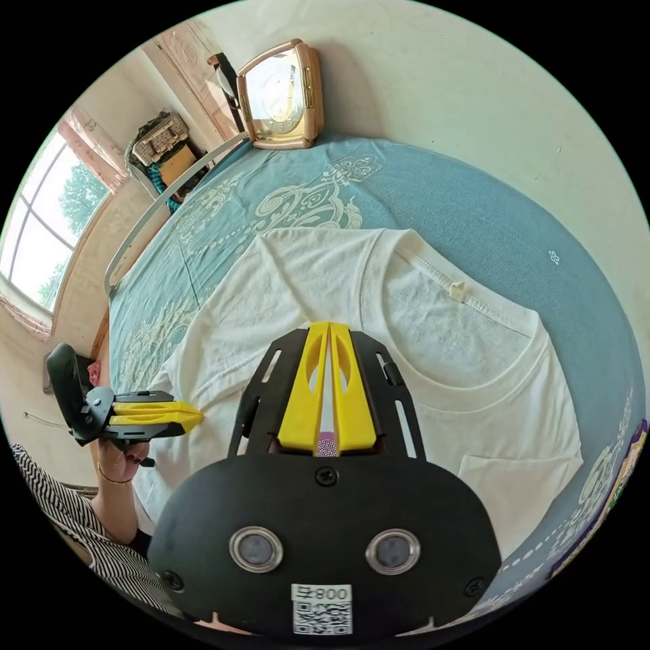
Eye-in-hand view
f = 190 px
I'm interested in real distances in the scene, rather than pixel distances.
I'm wondering how far point 301,266 is from point 437,204. -> 10.4 inches.
How far is point 400,202 from point 293,231? -> 7.9 inches.
does the camera sit more than 5 inches from point 227,387
Return a boolean. -> True
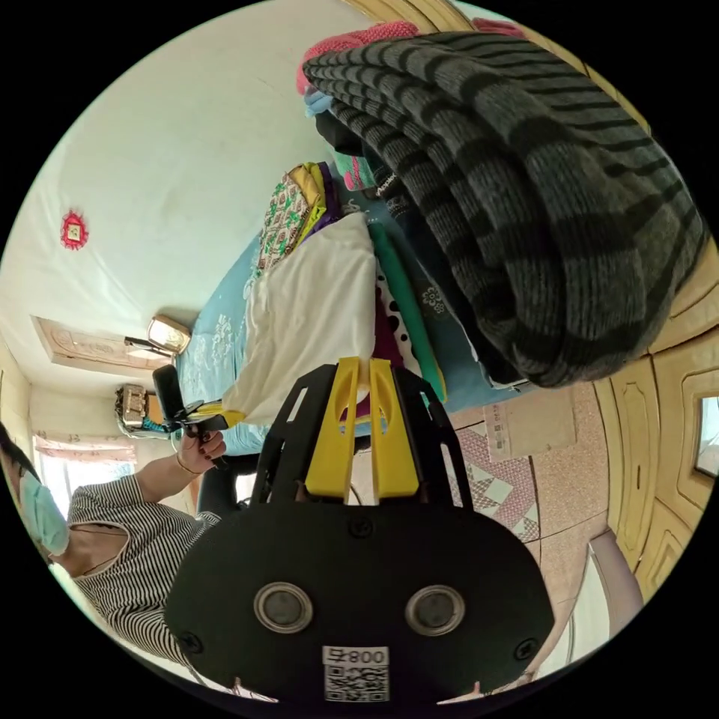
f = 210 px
I'm wondering how far point 202,362 is from point 193,302. -> 21.6 inches.
How far is point 363,220 from point 425,282? -> 7.6 inches.
does the camera sit more than 100 inches from point 208,291
Return a boolean. -> False
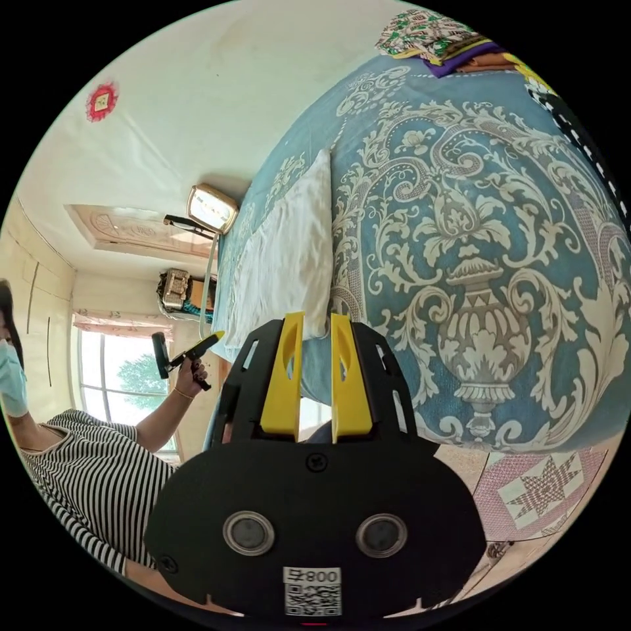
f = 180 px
I'm wondering how far point 463,198 is from point 385,179. -> 5.2 inches.
How far is point 363,229 from point 204,420? -> 184.0 inches.
does the camera sit more than 300 inches from point 204,420
Return a boolean. -> False
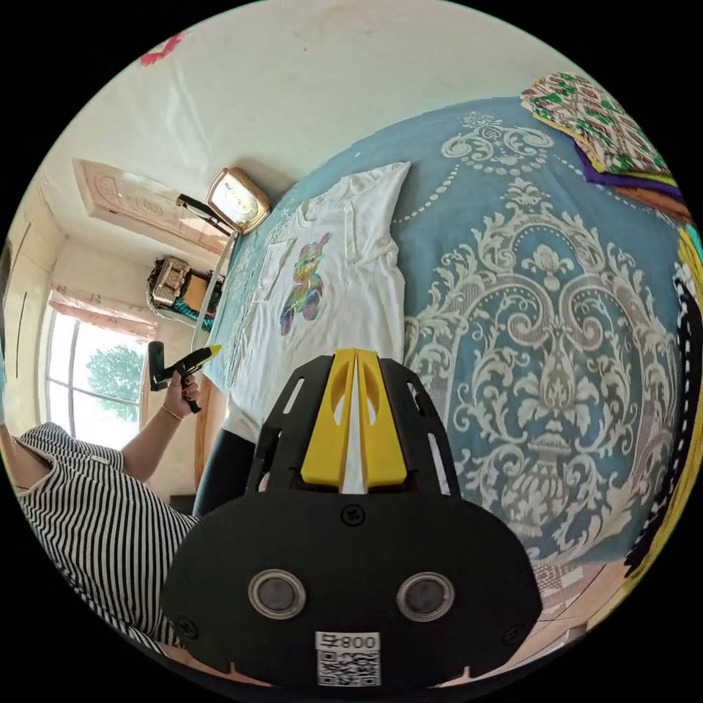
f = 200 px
I'm wondering how far point 413,182 is from point 468,207. -> 7.5 inches.
How far is point 525,400 from point 372,191? -> 23.4 inches.
does the camera sit more than 20 inches from point 378,292
Return a boolean. -> False
